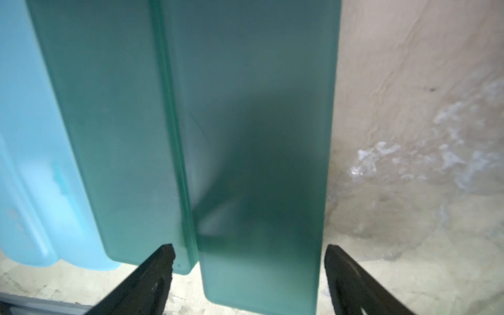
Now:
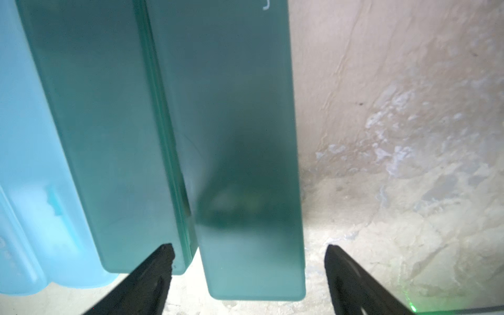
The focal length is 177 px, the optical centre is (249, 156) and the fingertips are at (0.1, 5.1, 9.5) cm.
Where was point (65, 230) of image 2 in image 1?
[71, 210]
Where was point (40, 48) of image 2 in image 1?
[37, 3]
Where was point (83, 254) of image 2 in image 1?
[88, 237]
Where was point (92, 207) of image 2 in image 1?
[94, 190]
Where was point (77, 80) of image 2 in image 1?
[76, 43]
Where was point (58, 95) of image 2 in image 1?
[56, 60]
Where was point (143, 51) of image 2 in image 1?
[152, 12]
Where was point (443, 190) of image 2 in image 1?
out of view
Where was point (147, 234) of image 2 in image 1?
[151, 227]
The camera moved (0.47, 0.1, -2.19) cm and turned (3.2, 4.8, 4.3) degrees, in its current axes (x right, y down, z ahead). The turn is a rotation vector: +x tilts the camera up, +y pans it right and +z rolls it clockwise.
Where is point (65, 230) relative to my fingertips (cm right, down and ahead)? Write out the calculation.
In image 1: (71, 210)
Lens distortion: small
With the camera's turn undone = (71, 210) rotated by (-3.2, -4.8, -4.3) degrees = (39, 242)
Parallax in x = 39 - 65 = -26 px
Pixels from centre = 39 - 249 = -210 px
Depth = (focal length · move right - pixels from centre · move ahead) / parallax = (177 · 0.47 - (-210) · (-2.19)) / (-26) = (83.19 - 459.9) / (-26) = -376.71 / (-26) = 14.5 cm
Right of the camera ≈ -15.1 cm
Down from the camera ≈ 5.7 cm
From the fingertips = (right, down, depth) - fingertips = (-15.1, 5.7, 14.5) - (0.1, 5.1, 9.5) = (-15.2, 0.6, 5.0) cm
Between the fingers? no
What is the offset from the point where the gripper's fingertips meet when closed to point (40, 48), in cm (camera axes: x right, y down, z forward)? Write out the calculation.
In image 1: (37, 3)
Lens distortion: small
With the camera's turn undone = (37, 3) rotated by (-3.2, -4.8, -4.3) degrees = (-4, 21)
Parallax in x = -4 - 40 = -44 px
Pixels from centre = -4 - 249 = -253 px
Depth = (focal length · move right - pixels from centre · move ahead) / parallax = (177 · 0.47 - (-253) · (-2.19)) / (-44) = (83.19 - 554.07) / (-44) = -470.88 / (-44) = 10.7 cm
Right of the camera ≈ -12.6 cm
Down from the camera ≈ -6.1 cm
From the fingertips = (right, down, depth) - fingertips = (-12.6, -6.1, 10.7) - (0.1, 5.1, 9.5) = (-12.7, -11.2, 1.2) cm
Between the fingers? no
